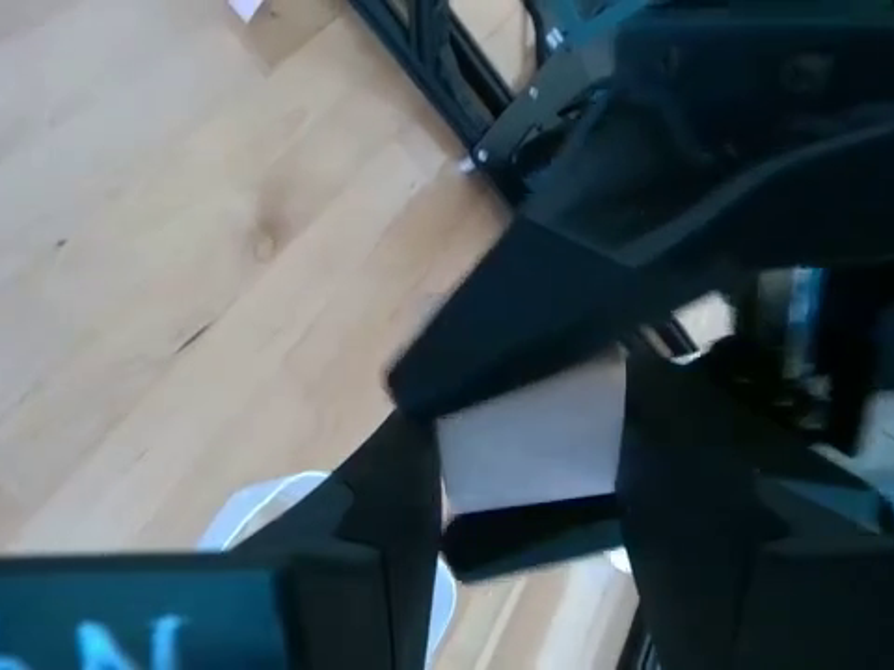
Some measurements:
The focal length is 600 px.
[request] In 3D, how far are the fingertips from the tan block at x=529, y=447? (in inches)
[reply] 0.5 inches
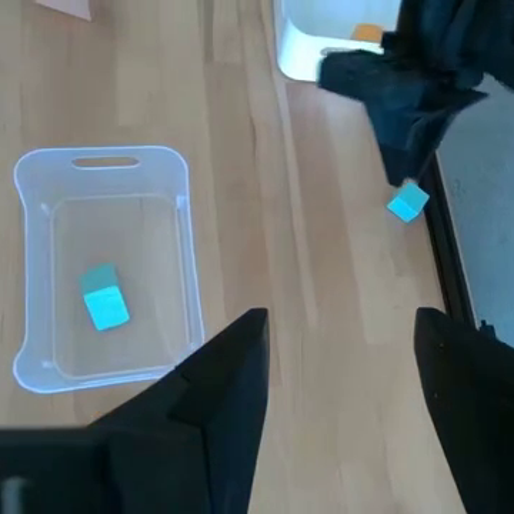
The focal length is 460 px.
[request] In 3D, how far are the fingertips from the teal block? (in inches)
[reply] 17.4 inches
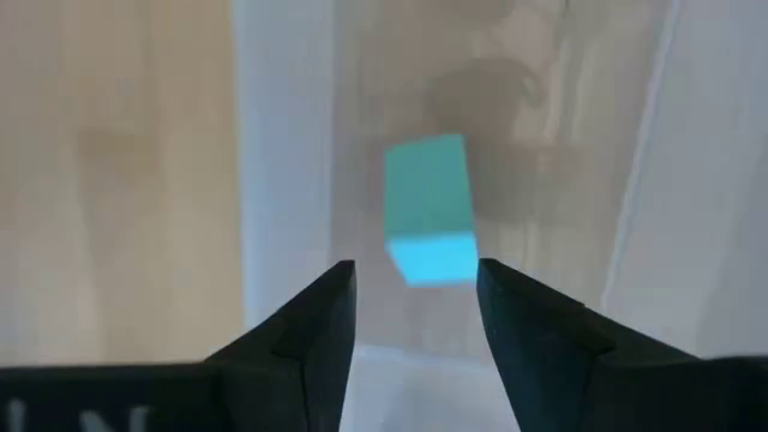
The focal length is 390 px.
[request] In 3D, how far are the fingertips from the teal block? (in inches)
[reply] 1.1 inches
